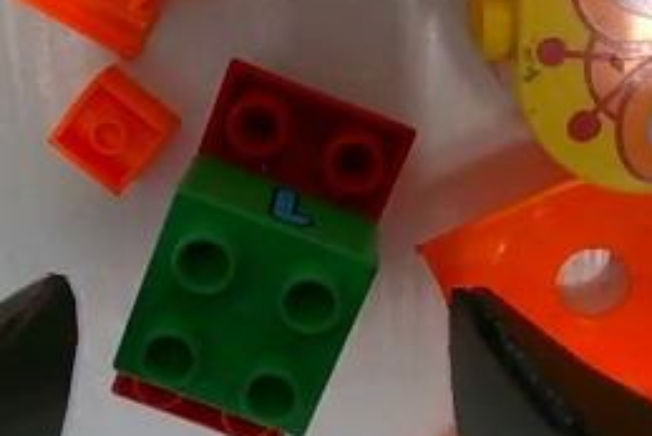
Which has less clearance from the photo's top edge, the green square brick at (252,298) or the dark red plastic brick at (305,139)? the dark red plastic brick
Ranking the objects by how close they appear to the image's bottom edge, closest first, does the green square brick at (252,298) rank above the dark red plastic brick at (305,139)? yes
